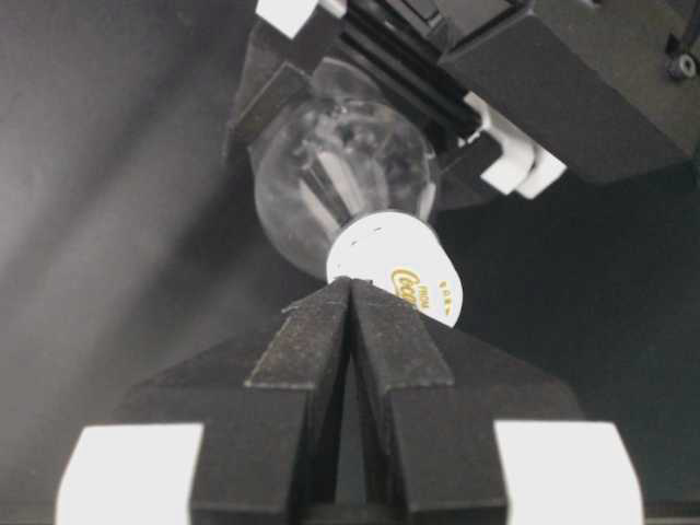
> i need the depth for the bottle at 327,174
Reply in plain English.
19.8 cm, roughly.
> How much further from the camera does the spot at pixel 690,464 appear to be than the spot at pixel 295,67? Reply in plain English.
Depth difference is 21.4 cm.
> What's the distance from my viewpoint to the spot at pixel 611,213? Reply in plain English.
I'd say 37.6 cm.
> I need to know: is the spot at pixel 685,185 over 19 cm from the camera? (Y/N)
Y
> Is the spot at pixel 26,135 in front of the spot at pixel 619,73, as seen from the camera? (Y/N)
N
> What's the depth to the spot at pixel 646,93? Reply in plain English.
Somewhere near 15.9 cm.
